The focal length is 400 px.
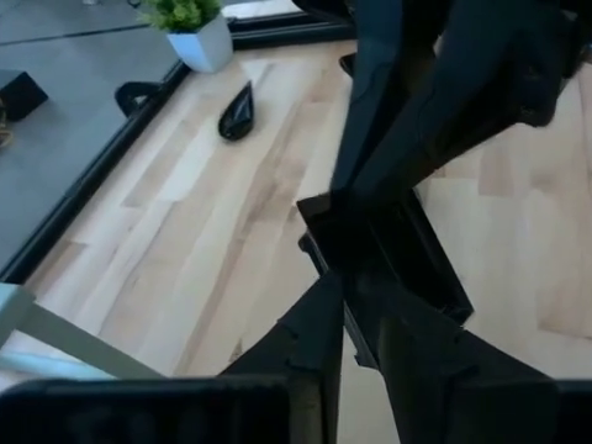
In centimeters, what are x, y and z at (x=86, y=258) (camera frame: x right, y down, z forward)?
(-22.3, 3.9, 44.0)

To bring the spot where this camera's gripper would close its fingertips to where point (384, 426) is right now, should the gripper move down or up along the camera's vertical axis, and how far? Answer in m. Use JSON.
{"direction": "down", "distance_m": 0.112}

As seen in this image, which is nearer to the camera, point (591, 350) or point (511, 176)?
point (591, 350)

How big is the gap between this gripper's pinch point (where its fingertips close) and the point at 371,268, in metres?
0.021

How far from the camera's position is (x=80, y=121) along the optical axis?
8.628 ft

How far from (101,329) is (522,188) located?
1.305ft

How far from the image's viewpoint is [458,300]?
0.136 m

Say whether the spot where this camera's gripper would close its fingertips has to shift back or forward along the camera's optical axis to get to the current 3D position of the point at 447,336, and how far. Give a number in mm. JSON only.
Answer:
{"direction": "back", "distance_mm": 39}

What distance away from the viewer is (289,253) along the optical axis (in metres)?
0.366

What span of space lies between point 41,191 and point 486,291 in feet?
8.089

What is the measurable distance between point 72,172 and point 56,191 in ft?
0.485

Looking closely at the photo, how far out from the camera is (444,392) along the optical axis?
0.059 metres

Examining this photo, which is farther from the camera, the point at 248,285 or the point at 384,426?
the point at 248,285

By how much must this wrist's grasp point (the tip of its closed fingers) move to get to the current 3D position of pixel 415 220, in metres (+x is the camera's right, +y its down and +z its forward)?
(0.025, -0.021, 0.032)

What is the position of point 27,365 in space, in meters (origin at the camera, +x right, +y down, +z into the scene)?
(-0.240, 0.129, 0.369)

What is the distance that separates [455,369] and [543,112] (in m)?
0.100

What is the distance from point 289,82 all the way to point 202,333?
36.6 cm

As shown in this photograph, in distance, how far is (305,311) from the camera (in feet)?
0.269

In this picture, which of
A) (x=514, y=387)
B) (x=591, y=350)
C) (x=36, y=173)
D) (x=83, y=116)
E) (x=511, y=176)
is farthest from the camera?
(x=83, y=116)

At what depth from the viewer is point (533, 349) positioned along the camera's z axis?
0.254 metres

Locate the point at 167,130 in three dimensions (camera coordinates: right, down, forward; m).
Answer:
(-0.177, -0.127, 0.564)

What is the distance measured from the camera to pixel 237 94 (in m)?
0.527

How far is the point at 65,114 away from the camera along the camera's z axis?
9.028 feet

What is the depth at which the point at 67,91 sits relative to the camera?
2.977 m

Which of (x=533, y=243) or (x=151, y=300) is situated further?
(x=151, y=300)

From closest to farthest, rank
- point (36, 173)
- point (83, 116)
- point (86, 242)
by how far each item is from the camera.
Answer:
point (86, 242)
point (36, 173)
point (83, 116)

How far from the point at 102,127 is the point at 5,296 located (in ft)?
8.470
